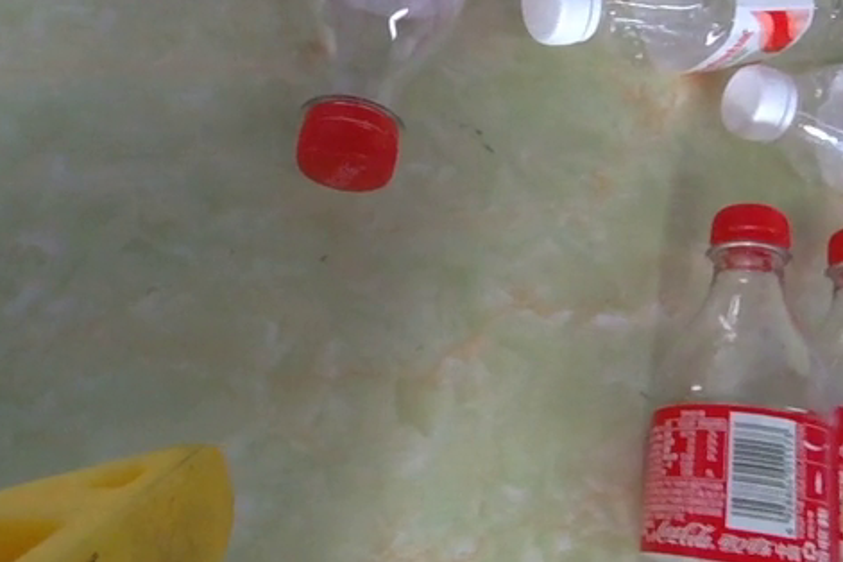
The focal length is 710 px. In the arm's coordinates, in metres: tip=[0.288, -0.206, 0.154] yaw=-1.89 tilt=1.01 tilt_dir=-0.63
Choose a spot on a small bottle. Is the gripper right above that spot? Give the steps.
Small bottle: at (740, 496)
Where the gripper would land: (335, 486)
Offset right in the image ≈ 0.106 m
Offset up in the image ≈ -0.002 m
Image right, in the arm's axes = (cos(yaw), sin(yaw)) = (cos(-1.89), sin(-1.89)) = (-0.314, -0.949)
Image up, in the arm's axes = (-sin(yaw), cos(yaw)) = (0.949, -0.314)
Move = offset right × image right + offset up × image up = 0.106 × (-0.314, -0.949) + (-0.002) × (0.949, -0.314) = (-0.035, -0.100) m
Goal = tip + move = (0.288, -0.206) + (-0.035, -0.100) = (0.253, -0.306) m
Distance to move = √((-0.035)² + (-0.100)²) = 0.106 m
Lined up (within 0.02 m)? 0.106 ≥ 0.02, so no
